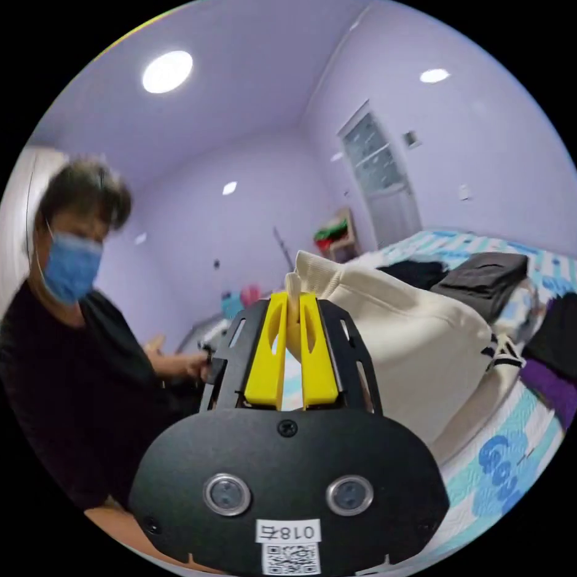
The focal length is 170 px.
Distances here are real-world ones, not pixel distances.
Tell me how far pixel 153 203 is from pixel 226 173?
1489 mm

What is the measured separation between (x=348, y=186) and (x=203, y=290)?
2929 millimetres

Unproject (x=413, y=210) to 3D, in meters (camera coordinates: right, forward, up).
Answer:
(1.261, 1.402, 0.804)

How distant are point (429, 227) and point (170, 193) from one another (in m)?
3.846

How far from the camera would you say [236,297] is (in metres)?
2.873

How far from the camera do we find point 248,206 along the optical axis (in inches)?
105.31

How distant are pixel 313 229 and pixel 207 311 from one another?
2.373 meters

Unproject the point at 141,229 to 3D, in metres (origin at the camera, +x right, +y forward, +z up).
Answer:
(-2.775, 2.505, 1.145)

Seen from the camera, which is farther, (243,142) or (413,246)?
(243,142)

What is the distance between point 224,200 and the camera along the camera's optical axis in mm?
2618

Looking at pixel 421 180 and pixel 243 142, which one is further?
pixel 243 142

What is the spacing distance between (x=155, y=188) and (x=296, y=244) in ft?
9.567

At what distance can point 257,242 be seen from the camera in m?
2.800

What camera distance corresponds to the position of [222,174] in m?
2.520

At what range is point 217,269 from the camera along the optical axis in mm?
2836

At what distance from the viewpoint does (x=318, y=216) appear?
278.8cm

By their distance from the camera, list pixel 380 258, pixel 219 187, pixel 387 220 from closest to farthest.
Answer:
pixel 380 258, pixel 387 220, pixel 219 187

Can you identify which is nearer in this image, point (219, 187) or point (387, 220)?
point (387, 220)

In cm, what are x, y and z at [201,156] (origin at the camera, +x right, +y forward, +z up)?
(-156.6, 239.4, 239.3)

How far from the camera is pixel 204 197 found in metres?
2.572

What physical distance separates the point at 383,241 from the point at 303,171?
5.857ft

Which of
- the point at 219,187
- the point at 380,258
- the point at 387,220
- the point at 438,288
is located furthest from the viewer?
the point at 219,187

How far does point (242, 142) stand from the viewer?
2424 millimetres
